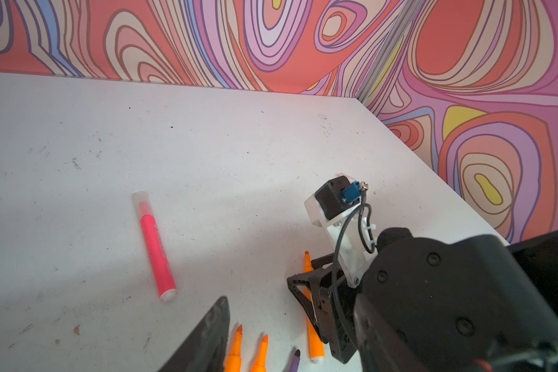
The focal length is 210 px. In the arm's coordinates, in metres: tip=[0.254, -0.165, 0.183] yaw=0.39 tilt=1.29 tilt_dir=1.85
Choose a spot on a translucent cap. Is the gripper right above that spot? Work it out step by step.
Translucent cap: at (141, 201)
Where the gripper would land: (231, 369)
Error right in the picture ≈ -0.145 m
Error up in the picture ≈ 0.154 m
Picture right, in the arm's axes = (cos(yaw), sin(yaw)) = (cos(0.39), sin(0.39)) = (0.925, 0.380)
Picture up, in the arm's axes = (-sin(yaw), cos(yaw)) = (-0.380, 0.925)
Move = error right * picture right + error up * picture up = -0.145 * (0.925, 0.380) + 0.154 * (-0.380, 0.925) = (-0.193, 0.087) m
New position = tip + move = (0.254, -0.165) + (-0.193, 0.087) = (0.061, -0.078) m
Distance to move = sqrt((-0.193)^2 + 0.087^2) = 0.212 m
Lined up (within 0.02 m)? 0.212 >= 0.02, so no
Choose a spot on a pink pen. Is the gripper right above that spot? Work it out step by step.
Pink pen: at (156, 244)
Where the gripper would land: (231, 369)
Error right in the picture ≈ -0.106 m
Error up in the picture ≈ 0.102 m
Picture right, in the arm's axes = (cos(yaw), sin(yaw)) = (cos(0.39), sin(0.39)) = (0.925, 0.380)
Picture up, in the arm's axes = (-sin(yaw), cos(yaw)) = (-0.380, 0.925)
Move = error right * picture right + error up * picture up = -0.106 * (0.925, 0.380) + 0.102 * (-0.380, 0.925) = (-0.137, 0.054) m
New position = tip + move = (0.254, -0.165) + (-0.137, 0.054) = (0.117, -0.111) m
Distance to move = sqrt((-0.137)^2 + 0.054^2) = 0.147 m
Lined up (within 0.02 m)? 0.147 >= 0.02, so no
